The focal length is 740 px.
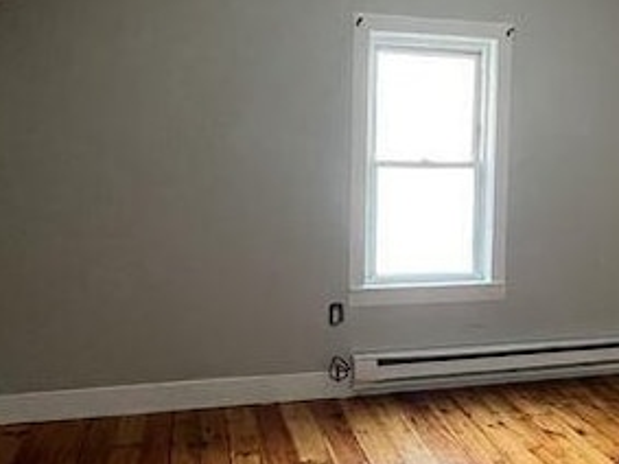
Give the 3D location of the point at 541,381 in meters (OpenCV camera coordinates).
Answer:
(1.19, 0.77, 3.71)

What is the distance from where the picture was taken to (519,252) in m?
3.68

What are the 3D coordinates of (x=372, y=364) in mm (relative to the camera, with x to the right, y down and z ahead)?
(310, 621, 3523)

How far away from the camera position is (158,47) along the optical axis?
330 centimetres

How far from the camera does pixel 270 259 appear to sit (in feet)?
11.4

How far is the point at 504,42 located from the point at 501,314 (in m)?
1.36

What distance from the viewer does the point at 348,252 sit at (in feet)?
11.6

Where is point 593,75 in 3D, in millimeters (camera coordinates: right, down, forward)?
(1465, -806, 3649)

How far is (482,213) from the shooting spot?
3682 mm

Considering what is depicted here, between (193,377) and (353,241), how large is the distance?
941 mm

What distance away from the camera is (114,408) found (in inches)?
135

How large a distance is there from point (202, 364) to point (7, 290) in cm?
86

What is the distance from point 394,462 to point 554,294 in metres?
1.40

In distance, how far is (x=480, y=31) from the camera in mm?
3532

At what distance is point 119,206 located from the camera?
335cm

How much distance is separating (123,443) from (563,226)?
7.48 ft

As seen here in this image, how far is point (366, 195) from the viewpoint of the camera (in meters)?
3.54

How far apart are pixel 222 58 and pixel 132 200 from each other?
0.73m
